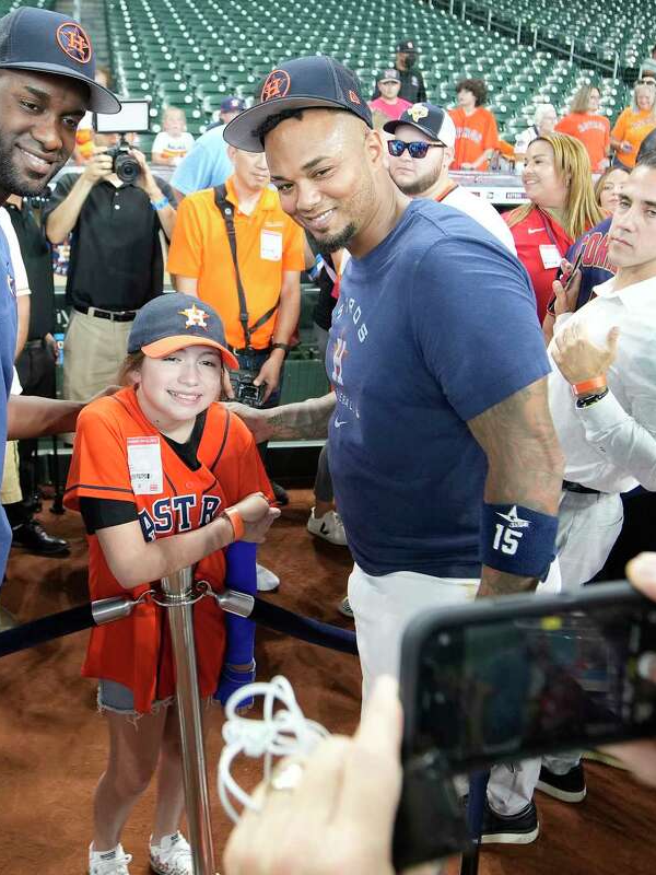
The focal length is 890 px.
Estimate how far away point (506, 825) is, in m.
2.807
